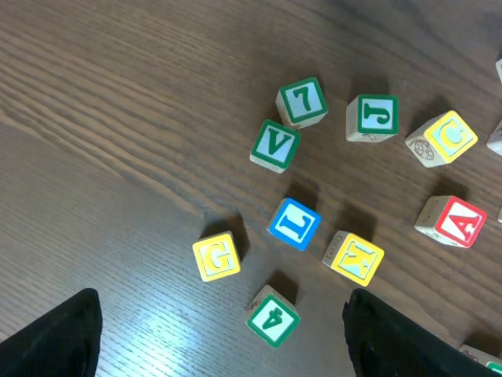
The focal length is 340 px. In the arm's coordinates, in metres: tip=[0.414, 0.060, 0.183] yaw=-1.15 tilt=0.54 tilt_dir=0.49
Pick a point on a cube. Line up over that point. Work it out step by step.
Cube: at (299, 100)
Spot straight below the gripper: (225, 252)
Offset right in the image: about 0.055 m
Offset up in the image: about 0.115 m
Image right, in the arm's axes = (cos(yaw), sin(yaw)) = (cos(-1.15), sin(-1.15)) = (0.408, -0.913)
Image up, in the arm's axes = (-sin(yaw), cos(yaw)) = (0.913, 0.408)
Move = offset right * image right + offset up * image up = 0.055 * (0.408, -0.913) + 0.115 * (0.913, 0.408) = (0.127, -0.003) m
Target = tip + move = (0.414, 0.060) + (0.127, -0.003) = (0.541, 0.057) m
Distance to move = sqrt(0.127^2 + (-0.003)^2) = 0.127 m
Lined up before the move (within 0.02 m)? 0.127 >= 0.02, so no
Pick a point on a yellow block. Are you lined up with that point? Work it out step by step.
Yellow block: at (215, 256)
Spot straight below the gripper: (225, 252)
Offset right in the image: about -0.008 m
Offset up in the image: about -0.003 m
Image right, in the arm's axes = (cos(yaw), sin(yaw)) = (cos(-1.15), sin(-1.15)) = (0.408, -0.913)
Image up, in the arm's axes = (-sin(yaw), cos(yaw)) = (0.913, 0.408)
Move = offset right * image right + offset up * image up = -0.008 * (0.408, -0.913) + (-0.003) * (0.913, 0.408) = (-0.006, 0.006) m
Target = tip + move = (0.414, 0.060) + (-0.006, 0.006) = (0.408, 0.066) m
Distance to move = sqrt((-0.006)^2 + 0.006^2) = 0.008 m
Lined up (within 0.02 m)? 0.008 < 0.02, so yes
